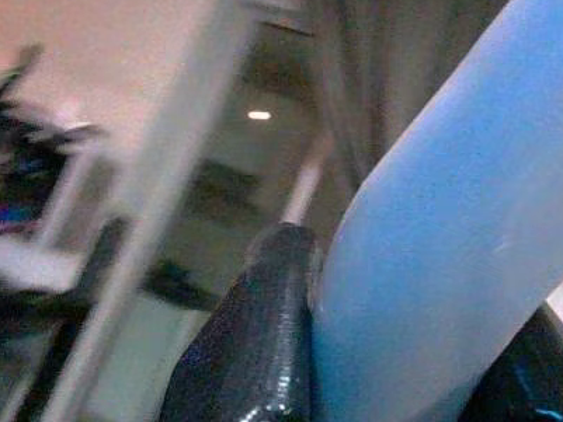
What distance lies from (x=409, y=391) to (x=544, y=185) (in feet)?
0.089

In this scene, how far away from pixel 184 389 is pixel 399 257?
0.026 m

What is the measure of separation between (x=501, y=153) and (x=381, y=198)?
0.044 ft

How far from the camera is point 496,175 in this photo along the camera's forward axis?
0.055m

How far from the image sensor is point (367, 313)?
0.204ft

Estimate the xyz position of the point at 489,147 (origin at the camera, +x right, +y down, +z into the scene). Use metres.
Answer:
(0.021, -0.006, 0.056)

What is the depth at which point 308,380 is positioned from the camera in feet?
0.202

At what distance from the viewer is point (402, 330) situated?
0.200ft

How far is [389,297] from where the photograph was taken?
2.39 inches

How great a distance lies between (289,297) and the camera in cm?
6.8

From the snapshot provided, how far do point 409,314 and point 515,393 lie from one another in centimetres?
1.4

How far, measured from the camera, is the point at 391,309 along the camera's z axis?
6.1 cm

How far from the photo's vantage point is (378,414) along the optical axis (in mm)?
66

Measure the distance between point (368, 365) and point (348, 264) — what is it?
11 millimetres

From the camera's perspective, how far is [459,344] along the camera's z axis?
2.37 inches

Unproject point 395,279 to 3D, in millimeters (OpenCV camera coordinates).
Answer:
(12, 7, 60)

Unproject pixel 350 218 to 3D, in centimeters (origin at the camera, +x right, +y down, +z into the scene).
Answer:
(0.8, 0.1, 6.6)
